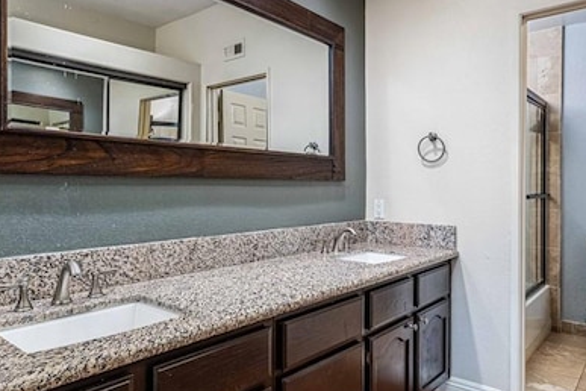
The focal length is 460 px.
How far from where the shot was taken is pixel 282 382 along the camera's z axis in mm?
1367

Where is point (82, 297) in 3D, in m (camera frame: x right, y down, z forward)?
(-0.65, 0.31, 1.37)

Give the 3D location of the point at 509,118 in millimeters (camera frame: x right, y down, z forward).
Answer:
(1070, -373, 2328)

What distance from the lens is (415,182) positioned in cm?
265

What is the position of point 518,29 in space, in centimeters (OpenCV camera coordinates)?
(110, -81, 233)

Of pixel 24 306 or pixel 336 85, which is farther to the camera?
pixel 336 85

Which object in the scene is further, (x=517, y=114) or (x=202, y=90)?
(x=517, y=114)

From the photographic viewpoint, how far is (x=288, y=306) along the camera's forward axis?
53.3 inches

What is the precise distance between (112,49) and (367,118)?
1657 millimetres

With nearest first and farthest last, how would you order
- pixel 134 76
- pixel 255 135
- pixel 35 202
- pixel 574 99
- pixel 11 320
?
pixel 11 320 → pixel 35 202 → pixel 134 76 → pixel 255 135 → pixel 574 99

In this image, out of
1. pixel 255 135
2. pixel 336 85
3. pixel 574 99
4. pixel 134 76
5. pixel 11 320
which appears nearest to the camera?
pixel 11 320

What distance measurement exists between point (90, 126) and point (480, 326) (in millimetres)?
2105

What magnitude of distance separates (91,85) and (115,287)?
0.67 meters

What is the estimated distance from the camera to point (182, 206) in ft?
5.89

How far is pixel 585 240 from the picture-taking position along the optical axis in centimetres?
349

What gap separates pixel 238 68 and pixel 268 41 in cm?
26

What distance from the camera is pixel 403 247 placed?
104 inches

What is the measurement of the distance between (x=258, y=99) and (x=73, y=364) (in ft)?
4.97

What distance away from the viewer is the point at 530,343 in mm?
3066

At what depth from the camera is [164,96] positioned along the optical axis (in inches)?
68.8

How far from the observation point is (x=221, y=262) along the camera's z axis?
1.90m

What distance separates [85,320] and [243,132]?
1.07 meters

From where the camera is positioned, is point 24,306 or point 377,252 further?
point 377,252
